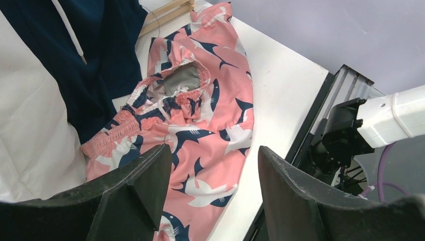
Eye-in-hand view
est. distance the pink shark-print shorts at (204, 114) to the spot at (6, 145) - 33.6cm
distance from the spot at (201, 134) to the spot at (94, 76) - 22.4cm
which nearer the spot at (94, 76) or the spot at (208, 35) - the spot at (94, 76)
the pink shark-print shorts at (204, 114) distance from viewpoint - 47.7cm
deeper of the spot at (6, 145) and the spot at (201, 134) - the spot at (201, 134)
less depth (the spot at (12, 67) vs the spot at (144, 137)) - the spot at (12, 67)
